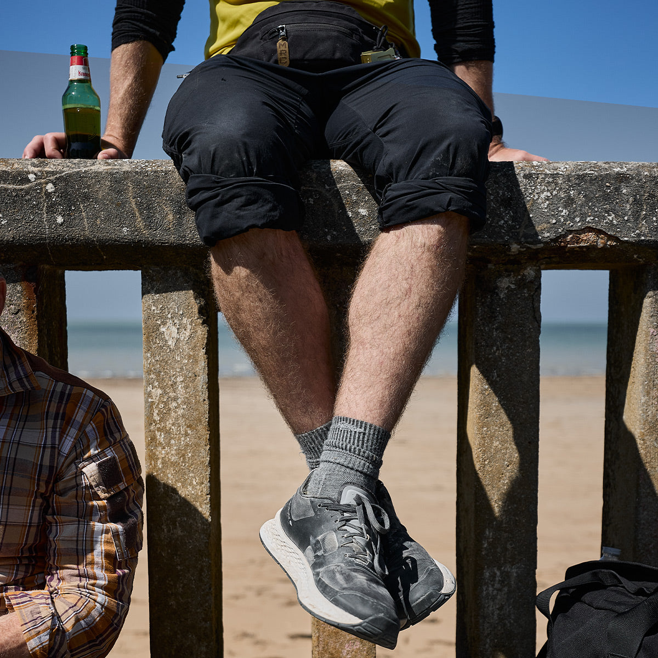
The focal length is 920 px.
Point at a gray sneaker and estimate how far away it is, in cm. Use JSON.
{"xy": [336, 560], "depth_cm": 130.0}
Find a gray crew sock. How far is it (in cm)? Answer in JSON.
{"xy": [349, 458], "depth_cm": 135.6}
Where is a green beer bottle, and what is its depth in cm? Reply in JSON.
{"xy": [81, 108], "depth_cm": 175.6}
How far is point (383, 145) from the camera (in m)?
1.48
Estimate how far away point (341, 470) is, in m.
1.36
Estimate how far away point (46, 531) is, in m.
1.45
